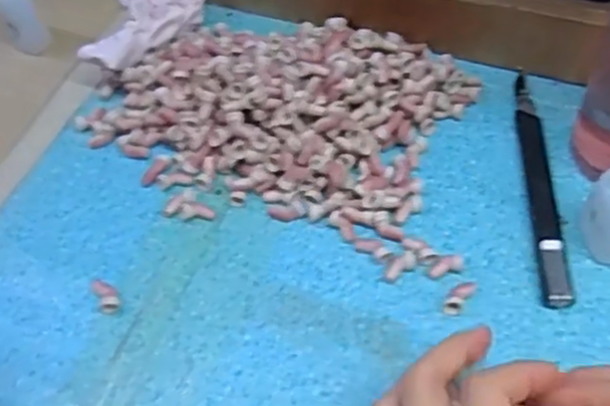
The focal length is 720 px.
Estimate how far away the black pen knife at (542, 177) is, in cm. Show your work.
Opposite edges: (517, 74), (560, 308)
Real size across the line of sight ≈ 13.3 cm
Size in pixels = √((560 − 517)² + (308 − 74)²) = 238 px
Depth = focal length × real size ÷ size in pixels = 720 × 13.3 ÷ 238 = 40.2 cm
